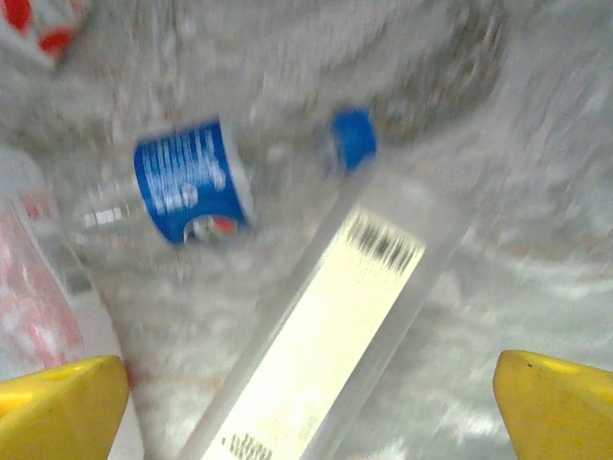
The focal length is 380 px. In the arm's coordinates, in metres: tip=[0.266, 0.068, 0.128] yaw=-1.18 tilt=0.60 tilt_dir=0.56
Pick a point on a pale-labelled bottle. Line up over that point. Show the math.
Pale-labelled bottle: at (335, 326)
Where the gripper would land: (327, 340)
Error right in the picture ≈ 0.003 m
Error up in the picture ≈ 0.005 m
Picture right, in the arm's axes = (cos(yaw), sin(yaw)) = (cos(-1.18), sin(-1.18)) = (0.381, -0.925)
Picture up, in the arm's axes = (-sin(yaw), cos(yaw)) = (0.925, 0.381)
Move = error right × picture right + error up × picture up = 0.003 × (0.381, -0.925) + 0.005 × (0.925, 0.381) = (0.006, -0.001) m
New position = tip + move = (0.266, 0.068) + (0.006, -0.001) = (0.272, 0.067) m
Distance to move = √(0.006² + (-0.001)²) = 0.006 m
Lined up already (within 0.02 m)? 0.006 < 0.02, so yes
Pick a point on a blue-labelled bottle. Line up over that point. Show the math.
Blue-labelled bottle: at (191, 182)
Where the gripper would land: (327, 340)
Error right in the picture ≈ -0.060 m
Error up in the picture ≈ 0.069 m
Picture right, in the arm's axes = (cos(yaw), sin(yaw)) = (cos(-1.18), sin(-1.18)) = (0.381, -0.925)
Picture up, in the arm's axes = (-sin(yaw), cos(yaw)) = (0.925, 0.381)
Move = error right × picture right + error up × picture up = -0.060 × (0.381, -0.925) + 0.069 × (0.925, 0.381) = (0.041, 0.082) m
New position = tip + move = (0.266, 0.068) + (0.041, 0.082) = (0.307, 0.150) m
Distance to move = √(0.041² + 0.082²) = 0.092 m
Lined up already (within 0.02 m)? 0.092 ≥ 0.02, so no
